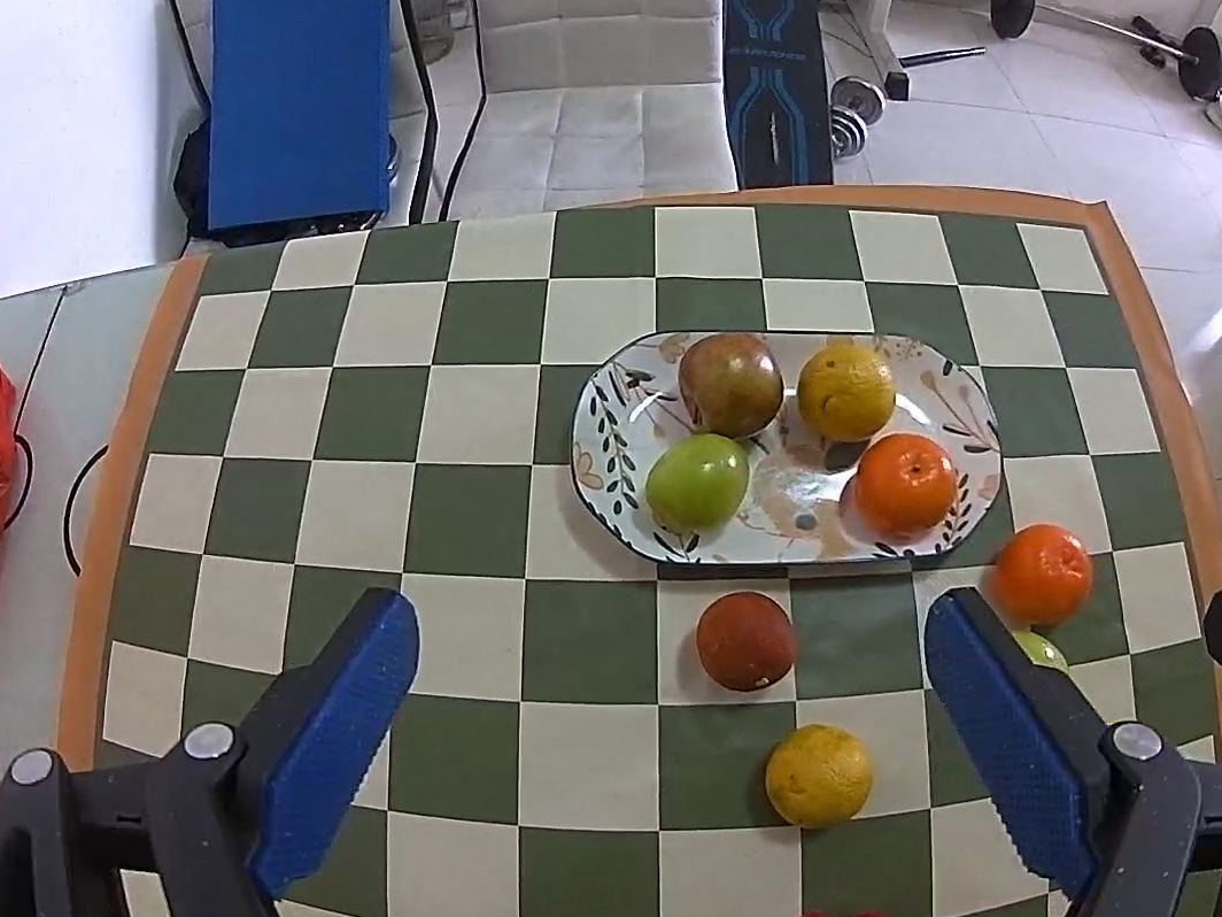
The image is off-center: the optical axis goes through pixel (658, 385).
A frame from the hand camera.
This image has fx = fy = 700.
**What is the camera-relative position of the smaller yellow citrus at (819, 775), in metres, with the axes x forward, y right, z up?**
0.318, 0.078, -0.193

